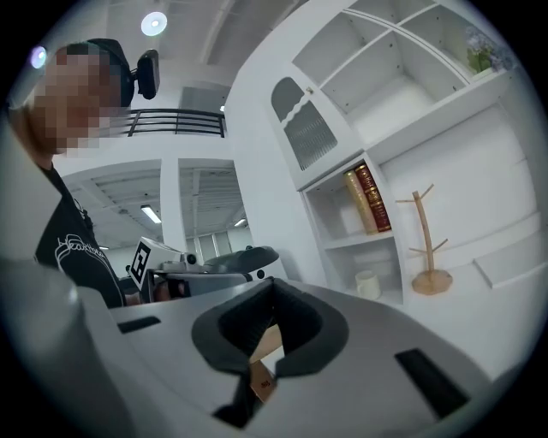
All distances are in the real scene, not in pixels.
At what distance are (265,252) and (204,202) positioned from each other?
2825 mm

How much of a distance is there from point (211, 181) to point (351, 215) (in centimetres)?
242.3

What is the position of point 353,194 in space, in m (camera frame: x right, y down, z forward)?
(0.253, -0.073, 0.381)

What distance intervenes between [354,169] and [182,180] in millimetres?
2282

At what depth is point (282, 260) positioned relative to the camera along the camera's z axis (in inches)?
42.12

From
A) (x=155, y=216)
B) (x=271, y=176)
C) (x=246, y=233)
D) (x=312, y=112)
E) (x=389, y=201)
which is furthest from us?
(x=246, y=233)

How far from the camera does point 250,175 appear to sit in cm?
132.5

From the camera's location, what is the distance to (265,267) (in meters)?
0.729

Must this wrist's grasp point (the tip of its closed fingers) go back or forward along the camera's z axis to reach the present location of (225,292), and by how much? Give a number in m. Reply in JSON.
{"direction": "back", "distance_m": 0.031}

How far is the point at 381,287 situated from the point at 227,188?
9.619ft

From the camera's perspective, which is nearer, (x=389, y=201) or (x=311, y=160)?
(x=389, y=201)

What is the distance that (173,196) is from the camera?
3.686 ft

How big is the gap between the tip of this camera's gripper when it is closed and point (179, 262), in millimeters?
148

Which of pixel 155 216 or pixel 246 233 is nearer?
pixel 155 216

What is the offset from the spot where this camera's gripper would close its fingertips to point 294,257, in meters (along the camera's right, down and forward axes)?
(0.151, 0.260, 0.847)

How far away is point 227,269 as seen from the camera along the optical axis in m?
0.659

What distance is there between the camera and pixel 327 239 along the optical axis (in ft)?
1.623

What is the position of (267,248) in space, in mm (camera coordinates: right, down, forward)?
(-50, 208, 832)

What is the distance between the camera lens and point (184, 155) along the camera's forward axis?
4.224 feet

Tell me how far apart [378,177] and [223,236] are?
20.273ft

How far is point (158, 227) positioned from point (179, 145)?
11.828ft

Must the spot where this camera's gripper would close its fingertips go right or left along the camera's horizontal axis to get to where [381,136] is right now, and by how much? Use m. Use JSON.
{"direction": "right", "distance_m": 0.292}

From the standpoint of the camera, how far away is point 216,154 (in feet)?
5.046

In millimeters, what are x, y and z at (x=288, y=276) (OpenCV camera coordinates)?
(116, 505, 1029)

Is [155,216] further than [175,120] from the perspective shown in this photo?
Yes

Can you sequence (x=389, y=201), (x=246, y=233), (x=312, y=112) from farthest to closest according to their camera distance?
(x=246, y=233), (x=312, y=112), (x=389, y=201)

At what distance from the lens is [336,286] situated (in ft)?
1.503
